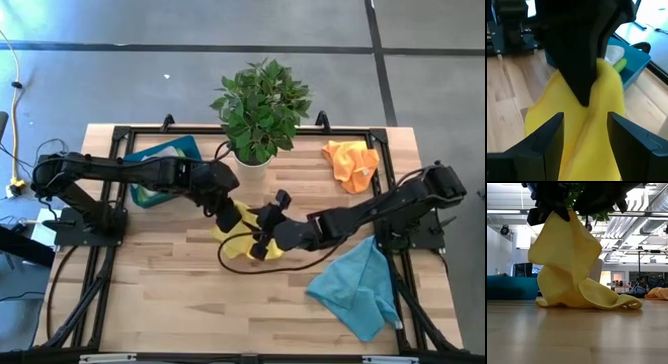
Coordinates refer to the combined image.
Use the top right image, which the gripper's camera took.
[request] What is the Euclidean distance from the gripper fingertips to the hanging towel at (582, 113)? Report lengths in millimeters. Reply in plain English.
[reply] From the end effector fingertips to the hanging towel at (582, 113) it is 31 mm.
